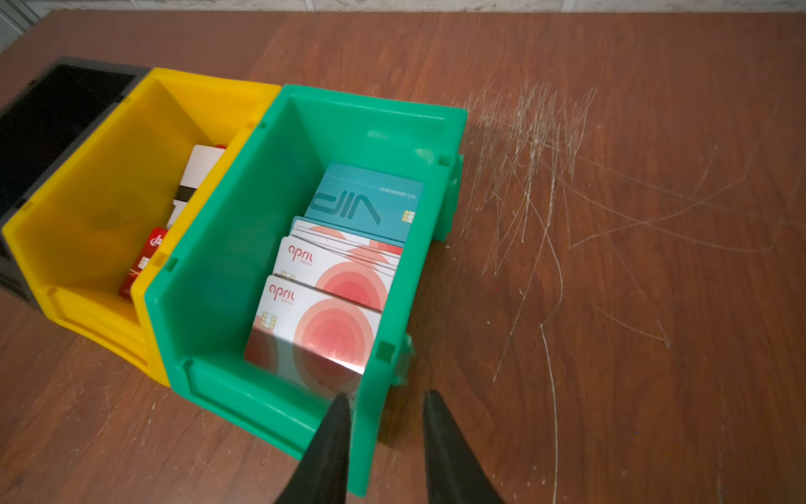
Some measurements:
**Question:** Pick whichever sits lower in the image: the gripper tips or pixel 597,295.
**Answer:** the gripper tips

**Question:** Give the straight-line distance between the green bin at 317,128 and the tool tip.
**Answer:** about 16.5 cm

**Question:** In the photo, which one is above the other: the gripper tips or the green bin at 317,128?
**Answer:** the green bin at 317,128

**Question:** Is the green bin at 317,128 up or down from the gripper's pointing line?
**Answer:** up

